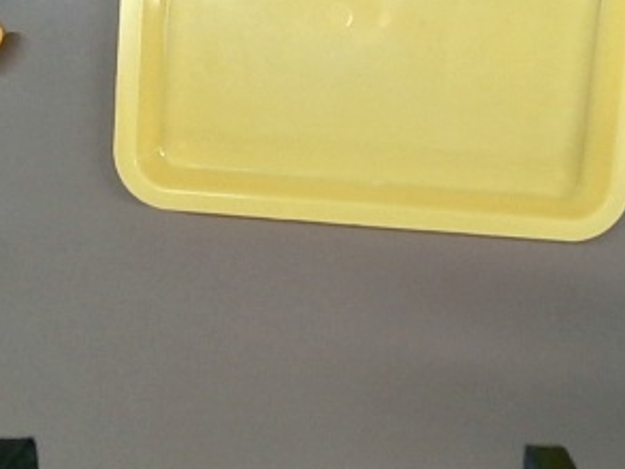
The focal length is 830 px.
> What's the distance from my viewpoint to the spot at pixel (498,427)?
Approximately 58.8 centimeters.
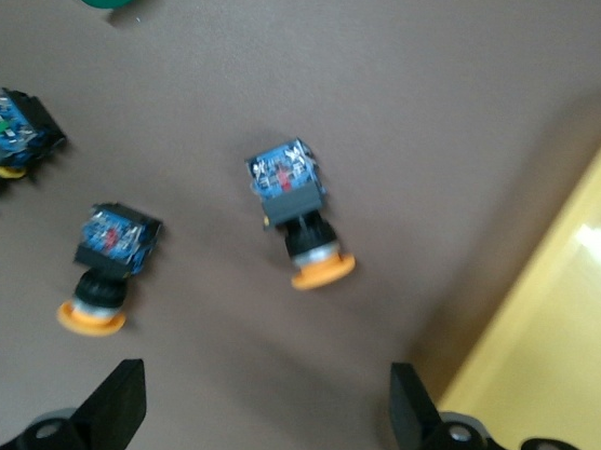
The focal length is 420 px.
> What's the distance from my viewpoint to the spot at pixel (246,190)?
Approximately 26.2 centimeters.
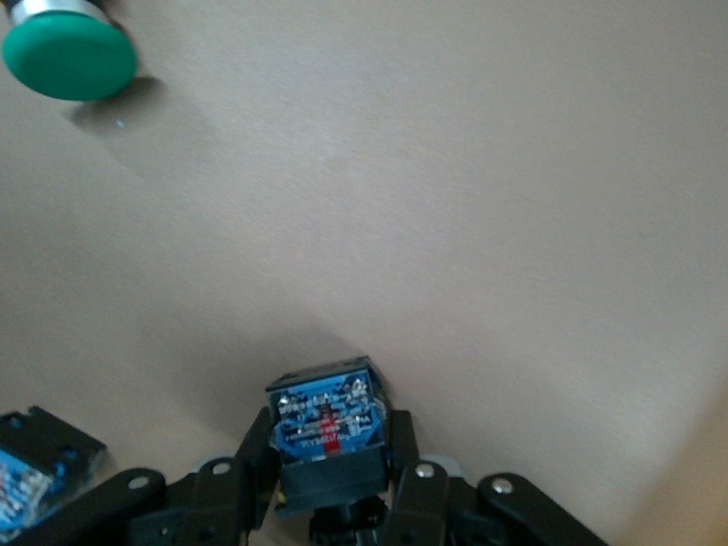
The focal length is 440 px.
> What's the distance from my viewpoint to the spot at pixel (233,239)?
Approximately 16.7 centimeters.
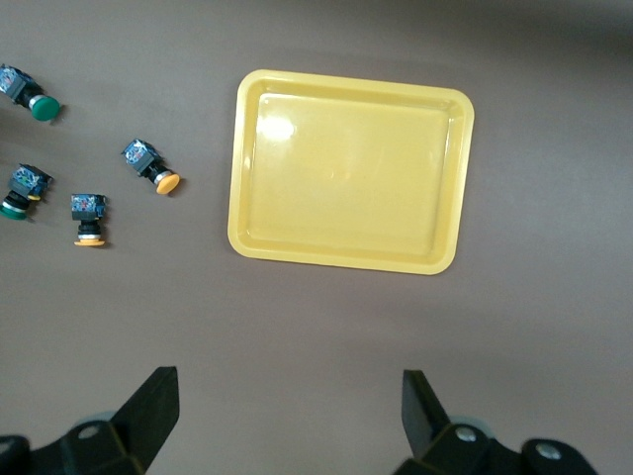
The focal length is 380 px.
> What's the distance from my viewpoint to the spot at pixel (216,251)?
Approximately 58.8 centimeters.
